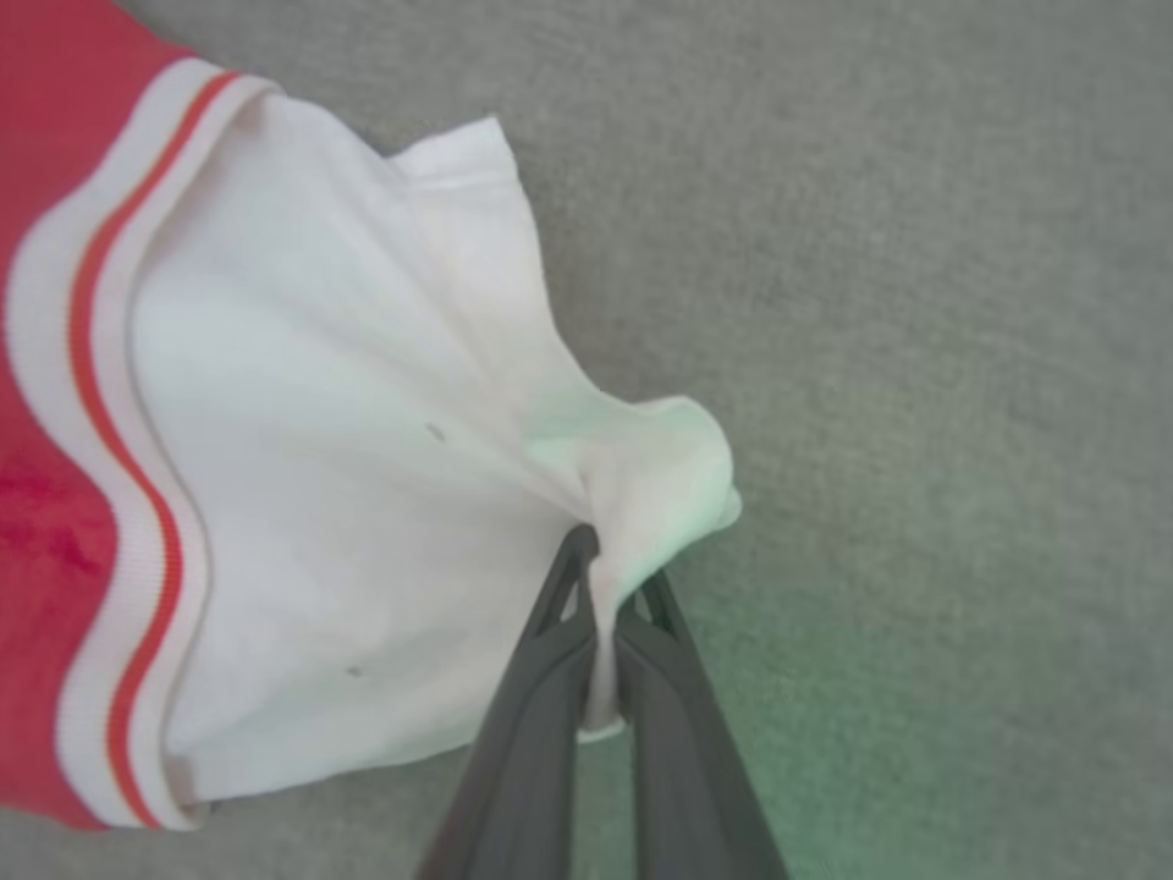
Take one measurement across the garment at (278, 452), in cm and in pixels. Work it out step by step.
True span ≈ 12.3 cm
Edges: (278, 91), (278, 786)
Span in pixels = 786 - 91 = 695 px
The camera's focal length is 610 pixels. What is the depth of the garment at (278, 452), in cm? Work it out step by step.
Distance = focal length × true span / span in pixels = 610 × 12.3 / 695 = 10.8 cm
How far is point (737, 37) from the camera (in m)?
0.133
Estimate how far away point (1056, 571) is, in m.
0.110
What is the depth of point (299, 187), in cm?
10.7
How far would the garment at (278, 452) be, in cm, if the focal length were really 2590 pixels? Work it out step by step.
Distance = focal length × true span / span in pixels = 2590 × 12.3 / 695 = 45.8 cm
